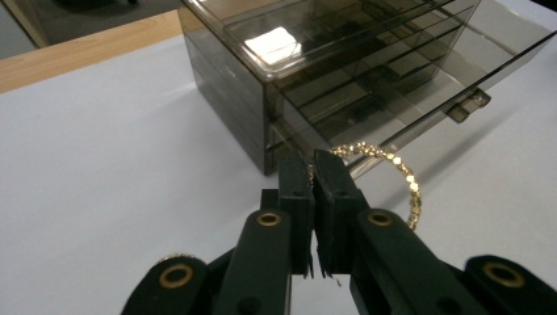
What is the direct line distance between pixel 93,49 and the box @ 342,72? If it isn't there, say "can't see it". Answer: 13.2 inches.
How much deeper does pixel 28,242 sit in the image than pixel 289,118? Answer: 1.5 inches.
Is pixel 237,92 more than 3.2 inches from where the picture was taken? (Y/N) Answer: Y.
